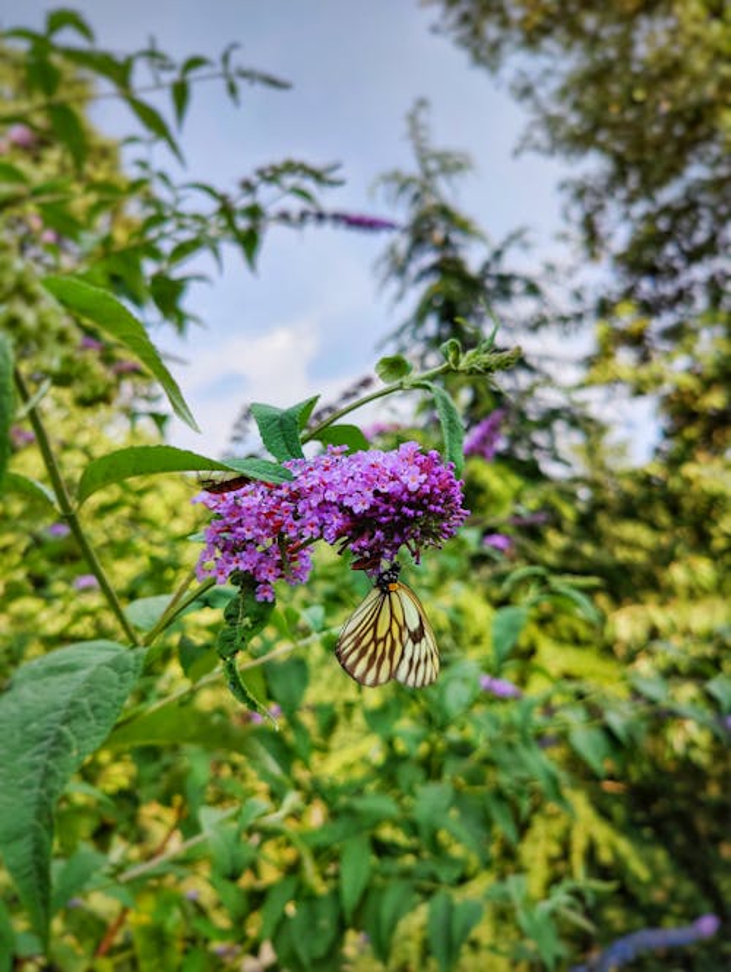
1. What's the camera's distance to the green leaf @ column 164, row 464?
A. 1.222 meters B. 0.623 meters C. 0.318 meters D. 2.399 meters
C
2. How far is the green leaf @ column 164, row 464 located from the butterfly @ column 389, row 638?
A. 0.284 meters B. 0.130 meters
B
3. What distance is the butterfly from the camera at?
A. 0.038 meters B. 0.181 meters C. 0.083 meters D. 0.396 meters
D
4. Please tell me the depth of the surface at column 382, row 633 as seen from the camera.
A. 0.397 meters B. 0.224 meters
A
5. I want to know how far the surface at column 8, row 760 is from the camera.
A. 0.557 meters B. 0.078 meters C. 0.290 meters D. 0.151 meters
C
